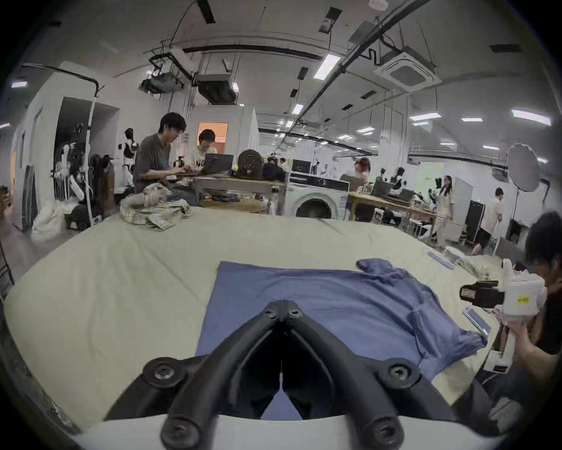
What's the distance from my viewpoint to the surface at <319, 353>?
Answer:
In this image, the depth of the surface at <319, 353> is roughly 0.07 meters.
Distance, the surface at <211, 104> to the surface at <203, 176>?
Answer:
Taking depth into account, the surface at <211, 104> and the surface at <203, 176> are 5.63 meters apart.
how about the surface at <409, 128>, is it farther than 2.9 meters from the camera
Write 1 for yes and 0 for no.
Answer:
1
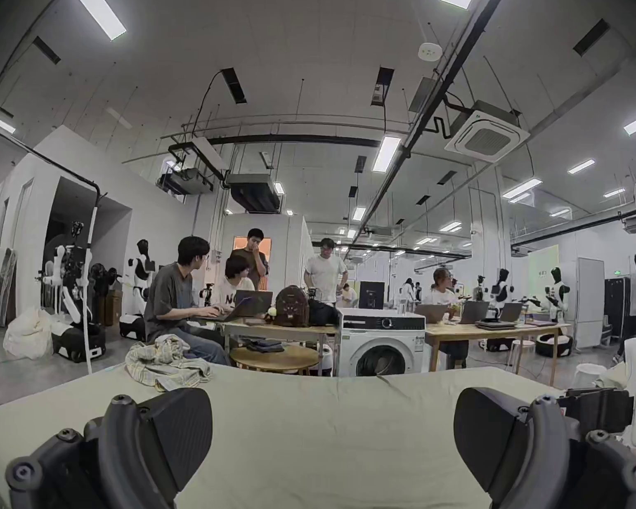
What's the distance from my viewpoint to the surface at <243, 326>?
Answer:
In this image, the depth of the surface at <243, 326> is roughly 1.46 meters.
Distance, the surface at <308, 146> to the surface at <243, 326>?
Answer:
Taking depth into account, the surface at <308, 146> and the surface at <243, 326> are 6.50 meters apart.
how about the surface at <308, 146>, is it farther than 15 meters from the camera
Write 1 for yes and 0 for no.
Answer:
0
